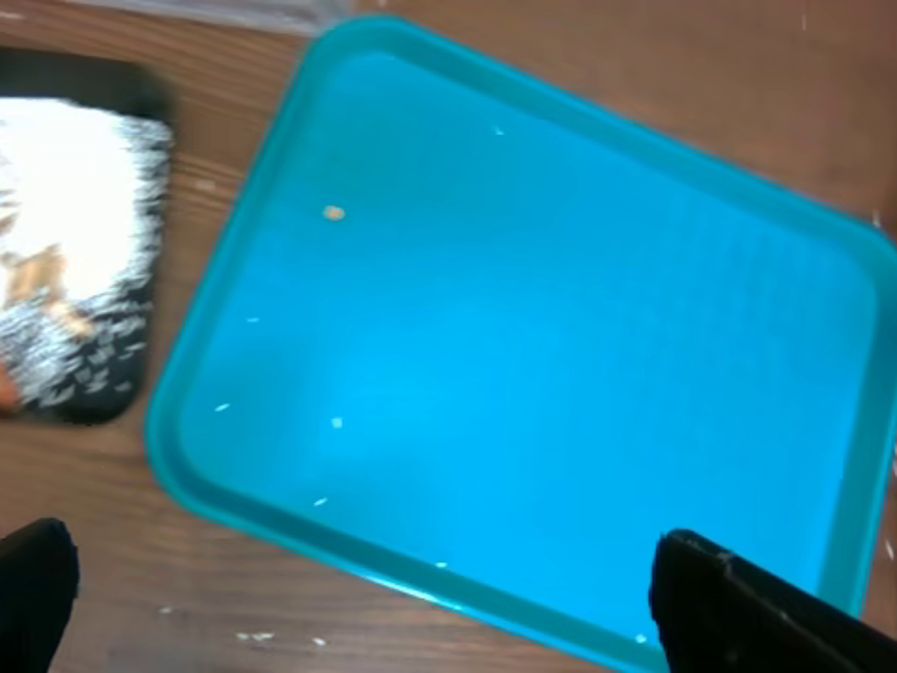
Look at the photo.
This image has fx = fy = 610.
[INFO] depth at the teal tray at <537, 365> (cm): 35
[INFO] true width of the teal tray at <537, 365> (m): 0.41
